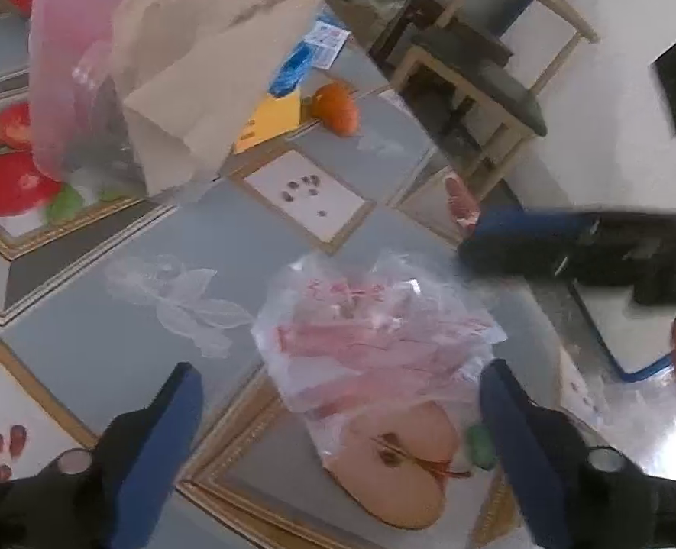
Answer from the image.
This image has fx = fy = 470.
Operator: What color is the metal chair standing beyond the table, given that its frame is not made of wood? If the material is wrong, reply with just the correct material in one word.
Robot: Wood
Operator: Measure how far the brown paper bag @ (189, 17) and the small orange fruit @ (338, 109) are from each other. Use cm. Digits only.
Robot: 19.4
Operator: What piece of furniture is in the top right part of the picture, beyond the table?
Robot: A wooden chair
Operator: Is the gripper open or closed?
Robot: The gripper is open.
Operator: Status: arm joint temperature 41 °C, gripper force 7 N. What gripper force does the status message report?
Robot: The reported gripper force is 7 N.
